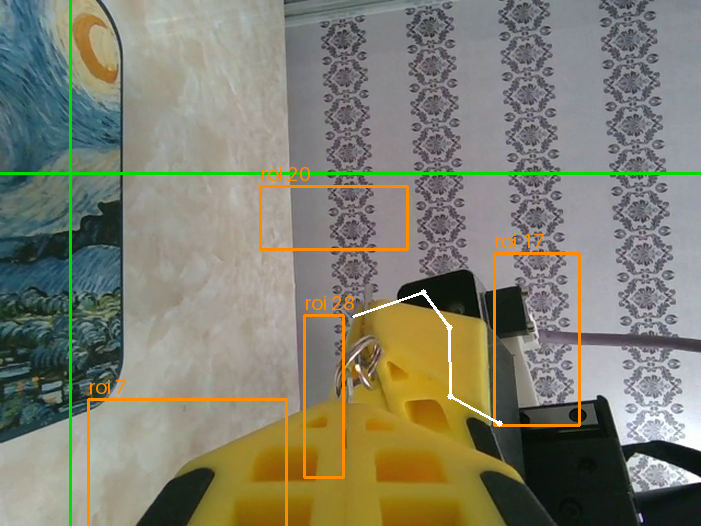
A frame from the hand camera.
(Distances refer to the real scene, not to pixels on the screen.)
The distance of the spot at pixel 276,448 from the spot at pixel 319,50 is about 712mm.
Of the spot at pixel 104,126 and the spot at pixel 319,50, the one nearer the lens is the spot at pixel 104,126.
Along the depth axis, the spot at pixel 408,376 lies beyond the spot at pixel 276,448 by 41mm.
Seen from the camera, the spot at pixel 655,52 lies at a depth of 586mm.
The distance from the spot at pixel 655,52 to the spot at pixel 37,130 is 743mm.
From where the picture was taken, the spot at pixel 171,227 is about 302mm away.
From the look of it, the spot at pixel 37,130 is 111mm from the camera.
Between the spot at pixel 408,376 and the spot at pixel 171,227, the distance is 242mm.
